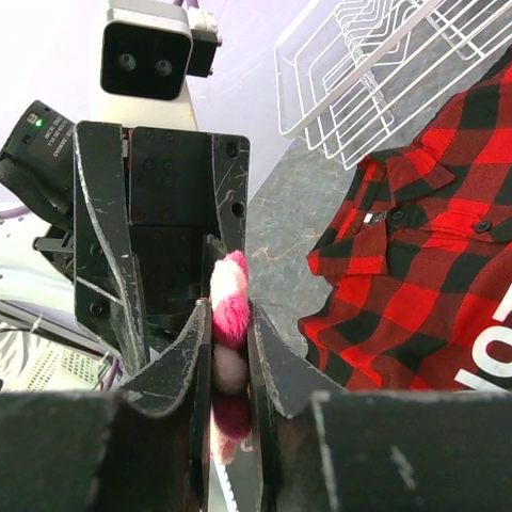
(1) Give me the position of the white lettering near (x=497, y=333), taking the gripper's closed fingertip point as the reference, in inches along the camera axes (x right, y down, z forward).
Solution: 7.1, 1.3, 5.4
